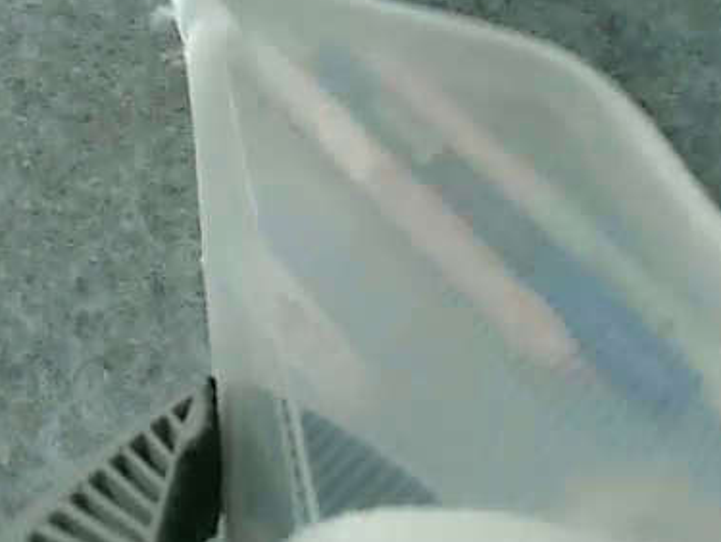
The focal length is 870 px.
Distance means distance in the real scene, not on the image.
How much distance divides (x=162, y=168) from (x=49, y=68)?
0.05 m

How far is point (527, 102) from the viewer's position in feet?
0.93

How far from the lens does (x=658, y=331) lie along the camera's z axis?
26.1 cm

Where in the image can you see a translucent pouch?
(473,289)

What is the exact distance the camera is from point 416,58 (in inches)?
10.85

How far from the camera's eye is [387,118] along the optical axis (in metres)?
0.26

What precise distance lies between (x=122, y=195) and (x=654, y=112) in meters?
0.18

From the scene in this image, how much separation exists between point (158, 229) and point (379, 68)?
0.08m

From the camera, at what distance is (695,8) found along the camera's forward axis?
311 millimetres

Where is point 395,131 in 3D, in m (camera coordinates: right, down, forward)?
(0.010, -0.041, 0.257)

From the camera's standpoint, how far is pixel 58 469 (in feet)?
0.83

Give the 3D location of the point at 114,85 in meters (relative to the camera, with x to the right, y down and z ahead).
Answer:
(-0.077, -0.058, 0.273)

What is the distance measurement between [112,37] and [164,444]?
0.19 metres

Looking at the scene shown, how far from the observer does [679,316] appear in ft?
0.89

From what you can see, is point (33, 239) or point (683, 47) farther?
point (683, 47)

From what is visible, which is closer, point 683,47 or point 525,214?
point 525,214

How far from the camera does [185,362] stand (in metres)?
0.26
